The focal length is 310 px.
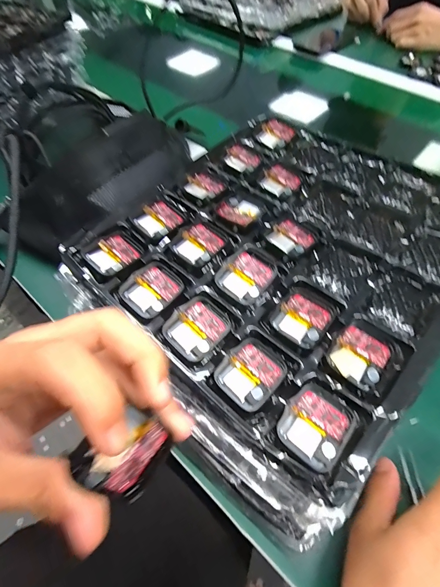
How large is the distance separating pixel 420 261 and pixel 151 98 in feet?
2.220

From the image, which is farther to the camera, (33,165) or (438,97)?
(438,97)

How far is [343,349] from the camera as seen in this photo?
8.22 inches

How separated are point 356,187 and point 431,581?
11.66 inches

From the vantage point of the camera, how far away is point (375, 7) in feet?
2.353

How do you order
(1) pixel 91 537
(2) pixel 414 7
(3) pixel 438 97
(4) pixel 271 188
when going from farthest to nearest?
(2) pixel 414 7
(3) pixel 438 97
(4) pixel 271 188
(1) pixel 91 537

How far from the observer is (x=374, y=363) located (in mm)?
205

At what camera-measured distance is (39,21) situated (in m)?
0.484

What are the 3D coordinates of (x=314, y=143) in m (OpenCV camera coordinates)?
(0.105, -0.167, 0.344)

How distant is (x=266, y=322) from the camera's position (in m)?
0.226

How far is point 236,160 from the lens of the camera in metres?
0.320

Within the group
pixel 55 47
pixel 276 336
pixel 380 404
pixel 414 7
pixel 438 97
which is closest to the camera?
pixel 380 404

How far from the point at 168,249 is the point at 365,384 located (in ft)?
0.582

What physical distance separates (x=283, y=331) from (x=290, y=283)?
4.0cm

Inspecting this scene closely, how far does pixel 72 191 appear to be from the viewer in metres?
0.374

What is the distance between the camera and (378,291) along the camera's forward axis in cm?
23.7

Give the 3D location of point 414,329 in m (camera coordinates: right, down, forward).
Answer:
(0.137, 0.025, 0.218)

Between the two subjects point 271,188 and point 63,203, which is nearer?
point 271,188

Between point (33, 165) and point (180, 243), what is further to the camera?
point (33, 165)

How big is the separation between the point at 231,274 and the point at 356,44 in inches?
32.19

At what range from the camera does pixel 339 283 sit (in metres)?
0.244

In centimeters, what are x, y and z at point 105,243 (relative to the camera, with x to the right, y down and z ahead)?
(-9.6, -4.2, 26.0)

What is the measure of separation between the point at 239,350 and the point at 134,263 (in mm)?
111
